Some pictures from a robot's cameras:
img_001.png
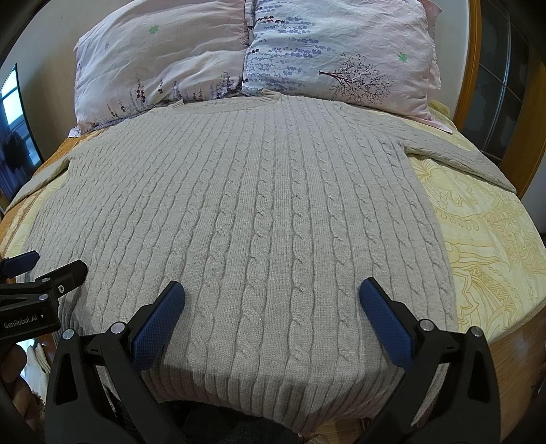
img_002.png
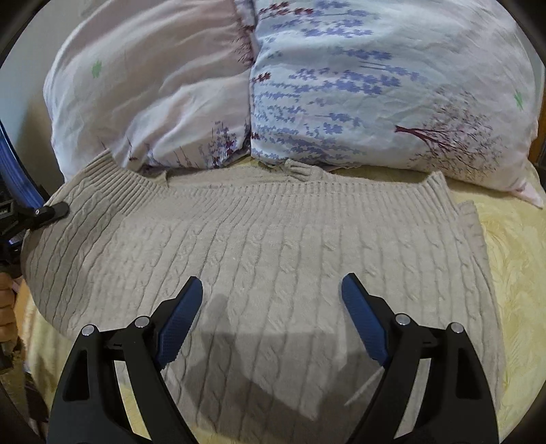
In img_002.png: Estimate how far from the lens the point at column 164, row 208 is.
approximately 19.6 cm
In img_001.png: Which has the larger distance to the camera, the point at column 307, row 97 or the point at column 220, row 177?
the point at column 307, row 97
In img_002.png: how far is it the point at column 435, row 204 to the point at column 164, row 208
approximately 25.5 cm
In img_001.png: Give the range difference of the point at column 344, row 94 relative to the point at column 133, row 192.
approximately 16.1 cm
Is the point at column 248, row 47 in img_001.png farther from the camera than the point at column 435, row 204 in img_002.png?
yes
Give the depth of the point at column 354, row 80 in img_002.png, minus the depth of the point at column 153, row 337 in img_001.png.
7.0 cm
